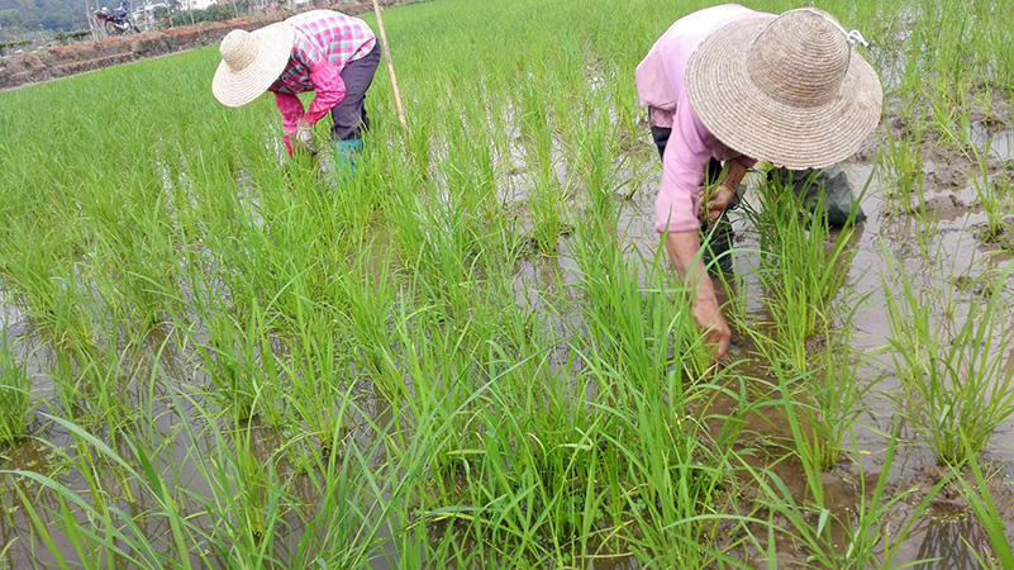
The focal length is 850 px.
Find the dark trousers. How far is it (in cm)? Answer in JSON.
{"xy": [355, 98], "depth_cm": 400.1}
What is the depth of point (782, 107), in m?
2.035
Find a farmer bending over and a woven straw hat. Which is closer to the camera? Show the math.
Farmer bending over: pixel (304, 70), depth ≈ 378.6 cm
Woven straw hat: pixel (785, 88), depth ≈ 201.2 cm
Depths: 201.2 < 378.6
Closer: woven straw hat
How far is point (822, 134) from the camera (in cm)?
203.7
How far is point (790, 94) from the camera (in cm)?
201.9
